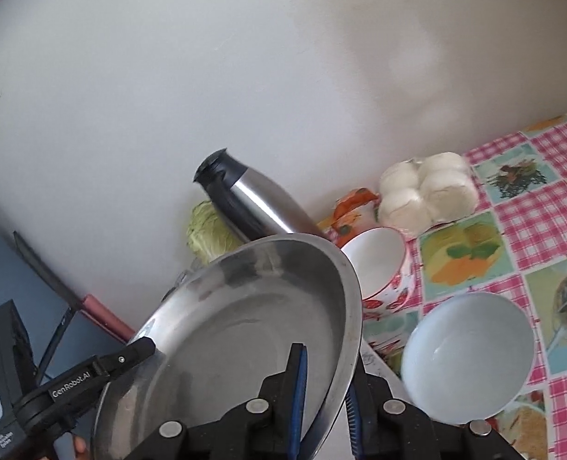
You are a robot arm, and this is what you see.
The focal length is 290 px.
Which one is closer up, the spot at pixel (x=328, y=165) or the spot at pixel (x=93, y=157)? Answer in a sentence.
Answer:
In the depth comparison of the spot at pixel (x=328, y=165) and the spot at pixel (x=93, y=157), the closer one is the spot at pixel (x=328, y=165).
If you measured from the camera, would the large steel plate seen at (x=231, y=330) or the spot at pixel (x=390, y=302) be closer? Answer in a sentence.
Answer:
Of the large steel plate seen at (x=231, y=330) and the spot at pixel (x=390, y=302), the shallower in depth is the large steel plate seen at (x=231, y=330).
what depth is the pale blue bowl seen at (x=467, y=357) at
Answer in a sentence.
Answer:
The z-distance from the camera to the pale blue bowl seen at (x=467, y=357) is 18.5 cm.
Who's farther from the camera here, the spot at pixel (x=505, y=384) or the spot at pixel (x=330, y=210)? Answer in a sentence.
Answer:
Of the two, the spot at pixel (x=505, y=384) and the spot at pixel (x=330, y=210), the farther is the spot at pixel (x=330, y=210).
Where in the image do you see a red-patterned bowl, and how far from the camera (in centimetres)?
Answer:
(x=379, y=264), 35.5 cm
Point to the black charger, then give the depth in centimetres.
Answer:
I can't spot any black charger.
